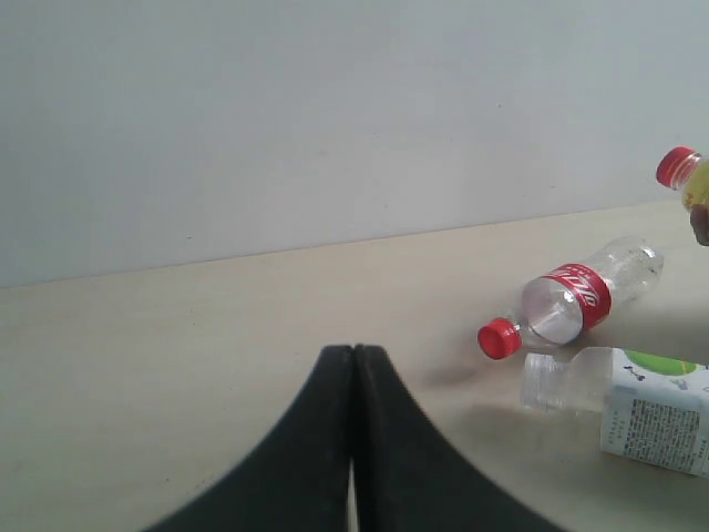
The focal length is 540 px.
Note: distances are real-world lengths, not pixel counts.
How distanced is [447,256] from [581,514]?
0.375 metres

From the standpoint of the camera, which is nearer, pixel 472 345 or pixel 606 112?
pixel 472 345

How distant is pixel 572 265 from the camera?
1.684ft

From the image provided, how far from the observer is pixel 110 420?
433 millimetres

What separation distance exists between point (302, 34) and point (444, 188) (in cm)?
26.8

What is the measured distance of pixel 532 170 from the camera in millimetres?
742

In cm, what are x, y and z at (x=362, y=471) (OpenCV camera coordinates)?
(0.2, 3.8, 9.1)

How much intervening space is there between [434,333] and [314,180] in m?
0.257

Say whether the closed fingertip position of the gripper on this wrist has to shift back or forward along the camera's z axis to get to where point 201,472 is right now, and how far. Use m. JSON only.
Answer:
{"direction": "forward", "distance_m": 0.260}

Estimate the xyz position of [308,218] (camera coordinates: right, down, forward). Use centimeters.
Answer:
(-5.6, -2.9, 69.8)

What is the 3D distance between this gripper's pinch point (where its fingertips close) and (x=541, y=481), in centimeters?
29.7

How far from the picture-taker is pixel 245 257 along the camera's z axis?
2.301 feet

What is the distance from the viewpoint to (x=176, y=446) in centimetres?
40.4

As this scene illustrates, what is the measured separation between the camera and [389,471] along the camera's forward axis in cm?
7.1

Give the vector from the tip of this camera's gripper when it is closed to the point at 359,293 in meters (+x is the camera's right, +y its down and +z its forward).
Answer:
(0.006, 0.025, 0.480)

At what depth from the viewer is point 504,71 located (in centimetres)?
66.6

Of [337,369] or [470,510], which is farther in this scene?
[337,369]

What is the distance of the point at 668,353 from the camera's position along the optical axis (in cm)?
48.4

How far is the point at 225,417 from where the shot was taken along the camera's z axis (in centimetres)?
43.0

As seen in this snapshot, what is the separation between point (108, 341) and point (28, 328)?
0.100 metres

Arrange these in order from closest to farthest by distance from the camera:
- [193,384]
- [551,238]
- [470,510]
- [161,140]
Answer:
[470,510] → [193,384] → [161,140] → [551,238]

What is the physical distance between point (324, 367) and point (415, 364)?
1.278 ft

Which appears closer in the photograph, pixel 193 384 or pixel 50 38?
pixel 193 384

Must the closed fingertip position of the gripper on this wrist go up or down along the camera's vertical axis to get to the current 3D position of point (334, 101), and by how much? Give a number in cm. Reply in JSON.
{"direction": "up", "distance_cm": 19.5}

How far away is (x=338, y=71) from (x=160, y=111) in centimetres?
20.2

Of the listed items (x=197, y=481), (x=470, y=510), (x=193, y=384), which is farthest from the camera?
(x=193, y=384)

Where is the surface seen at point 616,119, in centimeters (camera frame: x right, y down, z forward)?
(35.3, -16.3, 73.5)
